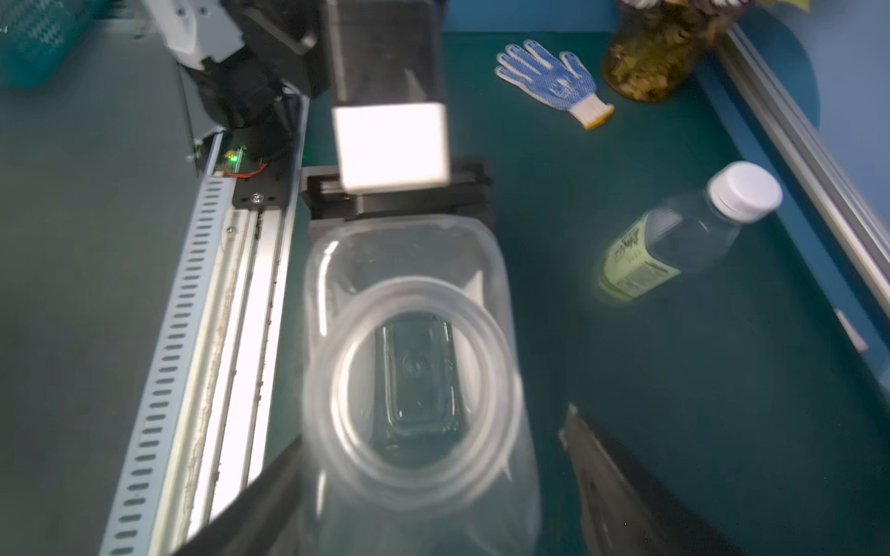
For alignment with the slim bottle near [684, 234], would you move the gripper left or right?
Right, that's it.
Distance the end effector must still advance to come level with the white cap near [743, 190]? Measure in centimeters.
I'd say 17.2 centimeters.
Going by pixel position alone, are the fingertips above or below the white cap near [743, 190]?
The fingertips appear below the white cap near [743, 190] in the photo.
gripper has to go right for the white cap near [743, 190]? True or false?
true
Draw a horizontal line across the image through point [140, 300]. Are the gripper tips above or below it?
The gripper tips appear below point [140, 300] in the image.
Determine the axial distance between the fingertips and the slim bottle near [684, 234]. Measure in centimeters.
About 19.6 centimeters along the axis.
